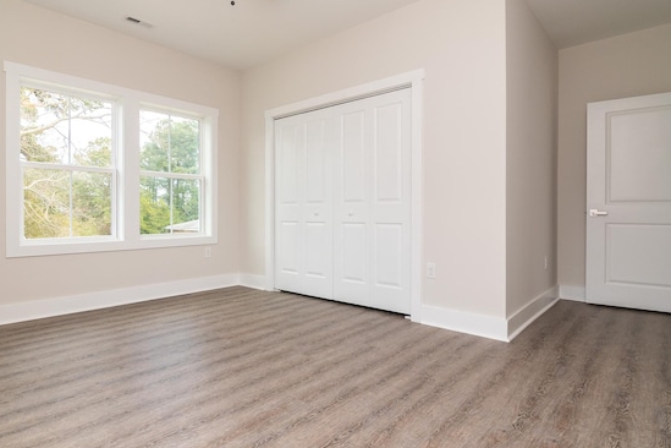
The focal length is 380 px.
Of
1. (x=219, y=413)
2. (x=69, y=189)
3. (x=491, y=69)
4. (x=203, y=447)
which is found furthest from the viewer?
(x=69, y=189)

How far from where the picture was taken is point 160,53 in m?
4.26

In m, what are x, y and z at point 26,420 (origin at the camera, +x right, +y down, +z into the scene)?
(-1.41, 0.89, 1.64)

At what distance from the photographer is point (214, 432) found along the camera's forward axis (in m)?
1.58

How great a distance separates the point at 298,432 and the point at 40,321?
9.74 feet

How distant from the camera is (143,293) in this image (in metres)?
4.10

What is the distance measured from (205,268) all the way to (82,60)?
8.43 feet

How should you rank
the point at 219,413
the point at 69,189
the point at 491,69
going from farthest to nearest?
the point at 69,189, the point at 491,69, the point at 219,413

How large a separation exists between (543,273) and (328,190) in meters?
2.36

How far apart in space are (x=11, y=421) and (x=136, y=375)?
1.97 feet

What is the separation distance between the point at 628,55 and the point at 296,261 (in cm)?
412

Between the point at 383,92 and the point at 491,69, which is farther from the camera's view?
the point at 383,92

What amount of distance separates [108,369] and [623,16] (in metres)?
5.15

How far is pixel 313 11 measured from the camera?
11.6 ft

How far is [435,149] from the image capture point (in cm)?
330

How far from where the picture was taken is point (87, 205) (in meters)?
3.79

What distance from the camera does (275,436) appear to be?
157 centimetres

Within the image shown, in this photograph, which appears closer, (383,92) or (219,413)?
(219,413)

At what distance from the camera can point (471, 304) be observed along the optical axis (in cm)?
310

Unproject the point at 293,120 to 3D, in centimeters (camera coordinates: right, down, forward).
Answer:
(-50, -122, 450)

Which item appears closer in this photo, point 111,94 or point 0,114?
point 0,114

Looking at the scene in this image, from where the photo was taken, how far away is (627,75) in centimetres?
407

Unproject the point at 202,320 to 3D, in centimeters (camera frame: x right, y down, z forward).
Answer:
(-120, 87, 335)
